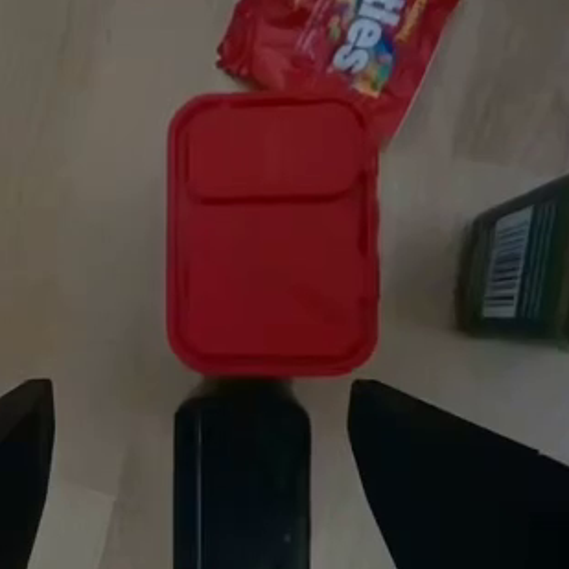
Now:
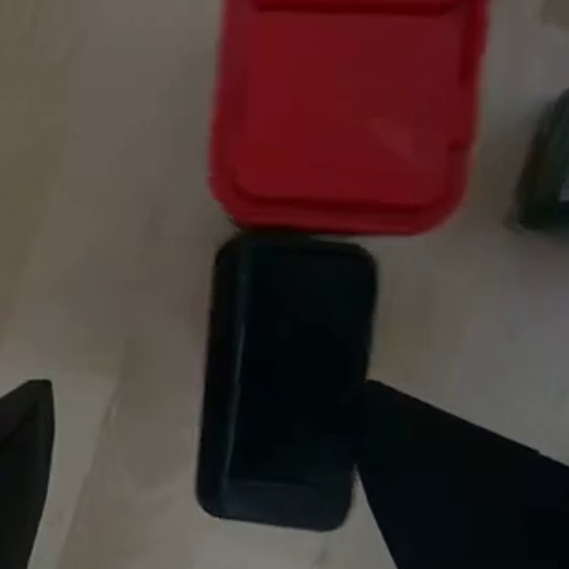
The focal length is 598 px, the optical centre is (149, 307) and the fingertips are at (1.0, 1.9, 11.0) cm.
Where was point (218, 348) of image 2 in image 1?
[180, 498]
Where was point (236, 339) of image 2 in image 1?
[196, 492]
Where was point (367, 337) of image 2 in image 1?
[305, 483]
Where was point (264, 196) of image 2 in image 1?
[213, 353]
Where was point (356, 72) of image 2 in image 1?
[277, 250]
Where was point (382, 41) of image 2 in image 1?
[295, 224]
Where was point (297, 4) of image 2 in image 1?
[226, 198]
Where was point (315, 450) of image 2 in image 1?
out of view
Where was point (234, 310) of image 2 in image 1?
[195, 465]
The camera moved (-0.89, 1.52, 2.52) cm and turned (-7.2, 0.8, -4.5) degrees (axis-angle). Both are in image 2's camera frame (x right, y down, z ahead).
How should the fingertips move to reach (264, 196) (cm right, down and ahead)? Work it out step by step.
Match in image 1: (213, 353)
Lens distortion: small
With the camera's turn undone = (213, 353) rotated by (7.2, -0.8, 4.5) degrees = (204, 282)
Shift in y = 282 - 196 = 86 px
Pixels from centre = 282 - 307 = -25 px
Depth = (focal length * move down - pixels from centre * move ahead) / shift = (598 * 1.52 - (-25) * 2.52) / 86 = (908.96 - (-63)) / 86 = 971.96 / 86 = 11.3 cm
Right of the camera = (x - centre x) * depth / focal length = (264 - 149) * 11.3 / 598 = 2.2 cm
Down from the camera = (y - centre y) * depth / focal length = (196 - 307) * 11.3 / 598 = -2.1 cm
Offset = (right, down, depth) - fingertips = (2.2, -2.1, 11.3) - (1.0, 1.9, 11.0) = (1.2, -4.0, 0.3) cm
Is that point where the fingertips would close? no
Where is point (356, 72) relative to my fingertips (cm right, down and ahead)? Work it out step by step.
Match in image 1: (277, 250)
Lens distortion: small
With the camera's turn undone = (277, 250) rotated by (7.2, -0.8, 4.5) degrees = (278, 183)
Shift in y = 183 - 72 = 111 px
Pixels from centre = 183 - 307 = -124 px
Depth = (focal length * move down - pixels from centre * move ahead) / shift = (598 * 1.52 - (-124) * 2.52) / 111 = (908.96 - (-312.48)) / 111 = 1221.44 / 111 = 11.0 cm
Right of the camera = (x - centre x) * depth / focal length = (356 - 149) * 11.0 / 598 = 3.8 cm
Down from the camera = (y - centre y) * depth / focal length = (72 - 307) * 11.0 / 598 = -4.3 cm
Offset = (right, down, depth) - fingertips = (3.8, -4.3, 11.0) - (1.0, 1.9, 11.0) = (2.8, -6.2, 0.0) cm
Is that point where the fingertips would close? no
